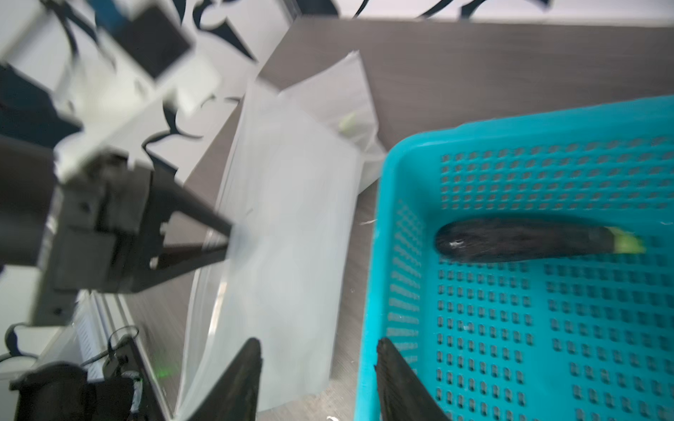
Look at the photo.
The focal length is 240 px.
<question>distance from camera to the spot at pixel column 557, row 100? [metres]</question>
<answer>0.286 metres.</answer>
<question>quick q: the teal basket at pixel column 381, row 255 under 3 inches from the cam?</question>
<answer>No.</answer>
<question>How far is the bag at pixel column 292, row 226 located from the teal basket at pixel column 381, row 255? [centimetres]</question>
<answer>8.2 centimetres.</answer>
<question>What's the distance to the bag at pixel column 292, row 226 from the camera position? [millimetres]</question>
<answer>216 millimetres.</answer>
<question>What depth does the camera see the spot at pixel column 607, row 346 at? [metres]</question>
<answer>0.203 metres.</answer>
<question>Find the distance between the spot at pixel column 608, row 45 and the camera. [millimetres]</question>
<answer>288 millimetres.</answer>
